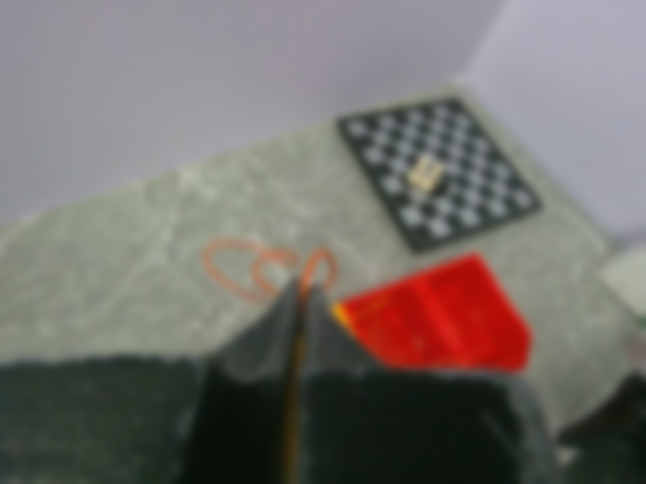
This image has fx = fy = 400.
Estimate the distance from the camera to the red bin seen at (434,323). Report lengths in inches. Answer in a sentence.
The distance between the lens and the red bin seen at (434,323) is 21.2 inches.
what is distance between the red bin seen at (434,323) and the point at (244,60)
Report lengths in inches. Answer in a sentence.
Measured point to point, the red bin seen at (434,323) and the point at (244,60) are 18.4 inches apart.
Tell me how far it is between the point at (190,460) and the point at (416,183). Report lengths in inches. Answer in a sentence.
The vector from the point at (190,460) to the point at (416,183) has a length of 28.8 inches.
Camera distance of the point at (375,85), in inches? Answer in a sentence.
From the viewpoint of this photo, the point at (375,85) is 31.8 inches away.
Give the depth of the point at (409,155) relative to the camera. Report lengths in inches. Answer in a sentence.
The point at (409,155) appears at a camera distance of 30.1 inches.
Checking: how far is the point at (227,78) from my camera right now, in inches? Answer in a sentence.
Measured from the camera, the point at (227,78) is 23.4 inches away.
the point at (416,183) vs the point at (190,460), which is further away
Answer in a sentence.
Of the point at (416,183) and the point at (190,460), the camera is farther from the point at (416,183).
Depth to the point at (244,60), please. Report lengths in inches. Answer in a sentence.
The depth of the point at (244,60) is 23.0 inches.
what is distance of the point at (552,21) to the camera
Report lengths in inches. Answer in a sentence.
The estimated depth of the point at (552,21) from the camera is 30.1 inches.
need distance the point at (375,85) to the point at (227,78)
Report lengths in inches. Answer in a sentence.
The straight-line distance between the point at (375,85) and the point at (227,78) is 13.4 inches.
